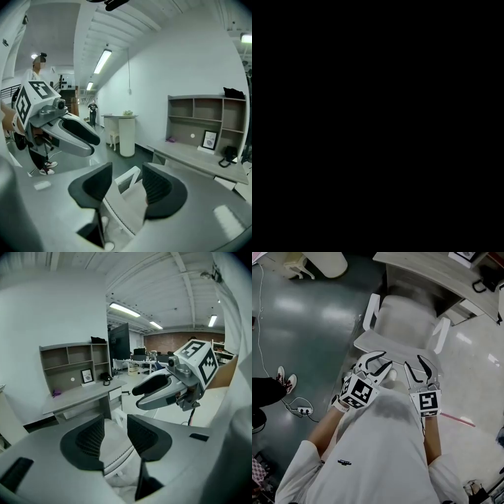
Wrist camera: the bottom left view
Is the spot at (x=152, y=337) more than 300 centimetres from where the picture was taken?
Yes.
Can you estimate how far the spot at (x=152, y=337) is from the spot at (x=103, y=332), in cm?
About 521.1 centimetres.
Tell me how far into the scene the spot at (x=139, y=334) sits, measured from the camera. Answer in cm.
About 500.4 centimetres.
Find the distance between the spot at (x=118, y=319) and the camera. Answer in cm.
About 284.7 centimetres.
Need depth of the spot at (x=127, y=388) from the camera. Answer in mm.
About 2375 millimetres.
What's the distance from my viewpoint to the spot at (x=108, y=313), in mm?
About 2316 millimetres.
